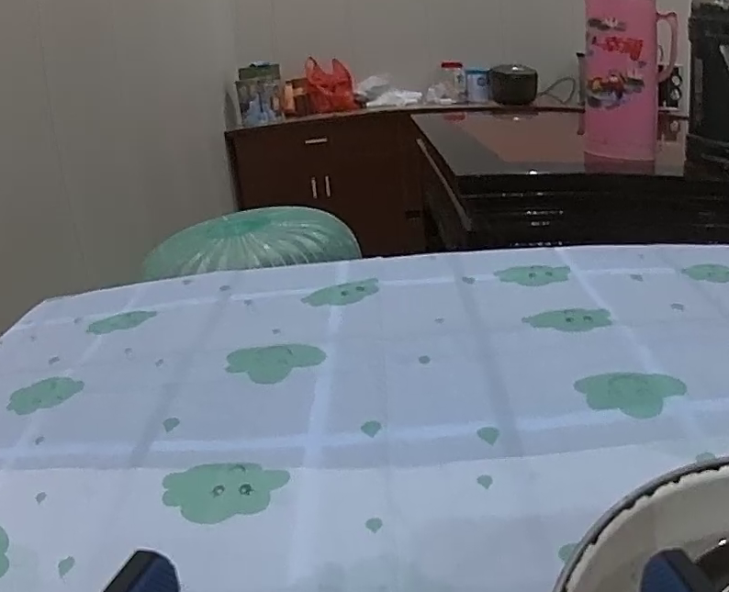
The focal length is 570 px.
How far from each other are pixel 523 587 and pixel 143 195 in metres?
1.632

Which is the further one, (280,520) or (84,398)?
(84,398)

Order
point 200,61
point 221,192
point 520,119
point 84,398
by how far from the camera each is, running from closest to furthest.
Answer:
point 84,398 → point 520,119 → point 200,61 → point 221,192

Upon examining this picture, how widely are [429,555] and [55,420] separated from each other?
276 mm

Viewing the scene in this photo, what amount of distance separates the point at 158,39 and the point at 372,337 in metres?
1.756

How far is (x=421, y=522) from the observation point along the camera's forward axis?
0.767ft

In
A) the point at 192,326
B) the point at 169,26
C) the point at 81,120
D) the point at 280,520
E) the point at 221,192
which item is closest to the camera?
the point at 280,520

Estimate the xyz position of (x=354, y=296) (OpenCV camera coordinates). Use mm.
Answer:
(-8, 1, 468)

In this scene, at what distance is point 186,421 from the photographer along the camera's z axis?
0.326 metres

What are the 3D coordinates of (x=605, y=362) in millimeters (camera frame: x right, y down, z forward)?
(154, 39, 335)

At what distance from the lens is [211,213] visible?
2.266 metres

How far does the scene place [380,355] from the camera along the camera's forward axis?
1.225 ft

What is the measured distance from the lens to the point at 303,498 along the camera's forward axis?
256 millimetres

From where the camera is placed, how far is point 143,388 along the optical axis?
36.7 centimetres

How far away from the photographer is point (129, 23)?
4.839ft

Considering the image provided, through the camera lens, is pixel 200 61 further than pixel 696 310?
Yes

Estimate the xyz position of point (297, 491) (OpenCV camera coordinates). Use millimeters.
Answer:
(-34, 94, 261)

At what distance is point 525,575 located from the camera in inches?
7.83

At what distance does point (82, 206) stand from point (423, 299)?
1.069m

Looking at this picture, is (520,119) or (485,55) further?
(485,55)

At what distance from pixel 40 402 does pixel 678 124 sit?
113.65 inches

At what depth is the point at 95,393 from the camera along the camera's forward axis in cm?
36.9

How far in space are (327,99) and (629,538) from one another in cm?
272.2
